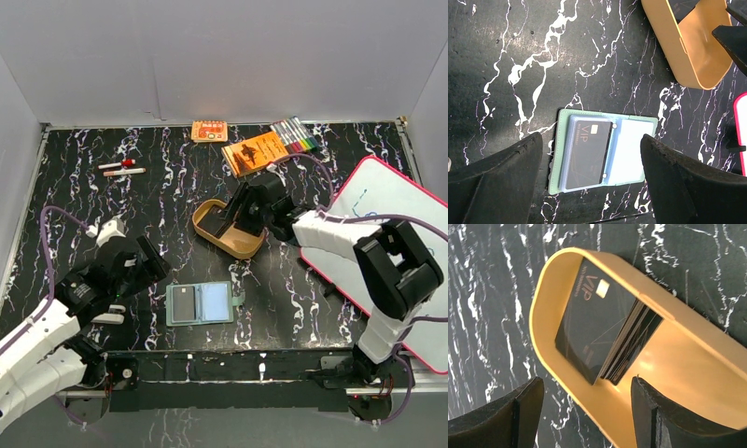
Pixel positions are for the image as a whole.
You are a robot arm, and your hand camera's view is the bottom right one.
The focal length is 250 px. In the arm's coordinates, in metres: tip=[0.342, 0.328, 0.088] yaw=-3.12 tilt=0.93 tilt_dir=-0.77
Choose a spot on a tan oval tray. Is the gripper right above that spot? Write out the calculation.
Tan oval tray: pixel (723, 380)
Going straight down, the gripper lands at: (643, 360)
Gap right in the picture ≈ 0.059 m
Gap up in the picture ≈ -0.001 m
Picture right, in the arm's axes = (cos(yaw), sin(yaw)) = (cos(-3.12), sin(-3.12)) = (-1.000, -0.022)
Picture up, in the arm's axes = (-sin(yaw), cos(yaw)) = (0.022, -1.000)
Move = gap right * picture right + gap up * picture up = 0.059 * (-1.000, -0.022) + (-0.001) * (0.022, -1.000) = (-0.059, 0.000) m
Goal = tip + move = (0.342, 0.328) + (-0.059, 0.000) = (0.283, 0.328) m
Length of the move = sqrt((-0.059)^2 + 0.000^2) = 0.059 m
Lined up (within 0.02 m)? 0.059 >= 0.02, so no
